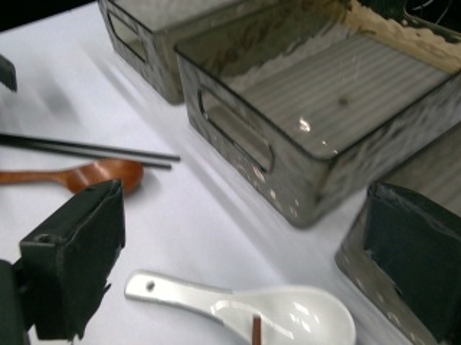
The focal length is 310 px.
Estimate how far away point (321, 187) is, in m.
0.177
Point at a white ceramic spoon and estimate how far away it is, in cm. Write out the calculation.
Position in the image: (254, 305)
Edges: (161, 304), (353, 321)
Size in pixels = sqrt((353 - 161)**2 + (321 - 304)**2) = 193 px
Actual size ~ 11.0 cm
Distance = focal length * actual size / size in pixels = 310 * 11.0 / 193 = 17.7 cm
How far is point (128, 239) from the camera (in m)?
0.225
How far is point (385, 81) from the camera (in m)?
0.309
